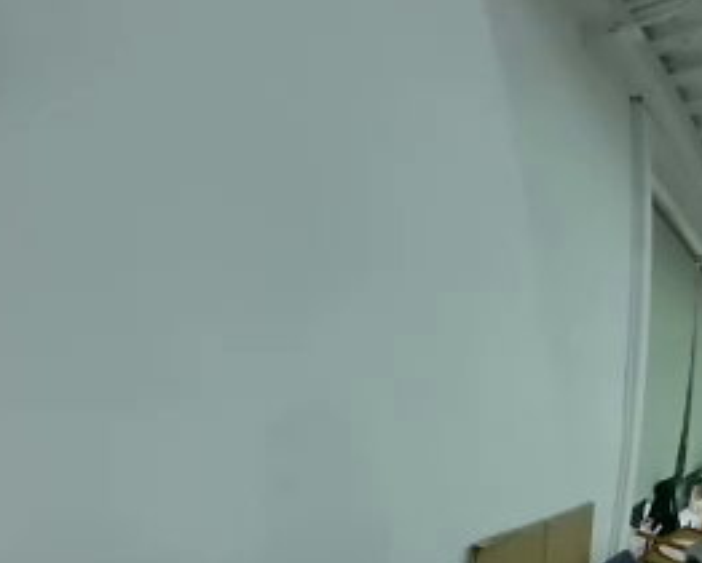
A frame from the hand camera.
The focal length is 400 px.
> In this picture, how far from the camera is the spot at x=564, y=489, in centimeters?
91.2 centimeters.
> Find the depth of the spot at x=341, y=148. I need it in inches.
26.9 inches.
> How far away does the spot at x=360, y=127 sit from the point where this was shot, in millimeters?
706 millimeters.
